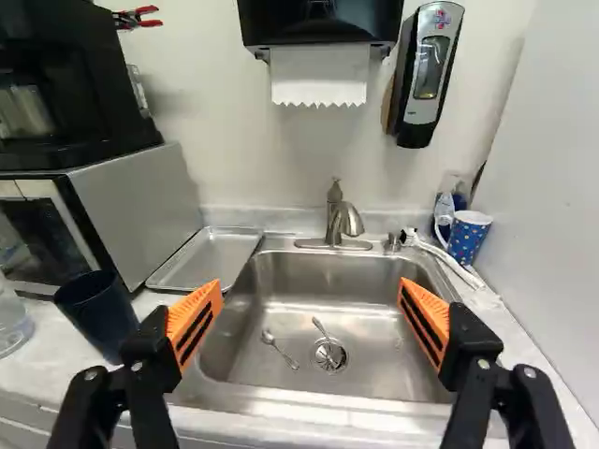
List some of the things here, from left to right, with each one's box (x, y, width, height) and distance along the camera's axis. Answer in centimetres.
1. microwave oven: [0, 143, 202, 153]; 49.9 cm
2. dark blue cup: [53, 270, 86, 95]; 34.3 cm
3. red clamp: [112, 5, 52, 25]; 48.7 cm
4. metal tray: [145, 226, 118, 66]; 71.2 cm
5. stainless steel sink: [169, 236, 289, 198]; 63.1 cm
6. black paper towel dispenser: [237, 0, 166, 61]; 39.0 cm
7. metal spoon: [261, 328, 39, 42]; 67.8 cm
8. silver faucet: [295, 179, 78, 72]; 51.9 cm
9. metal spoon: [312, 316, 29, 53]; 64.6 cm
10. soap dispenser: [327, 177, 16, 48]; 65.7 cm
11. black paper towel dispenser: [387, 1, 77, 147]; 48.0 cm
12. blue patterned mug: [447, 210, 45, 56]; 59.3 cm

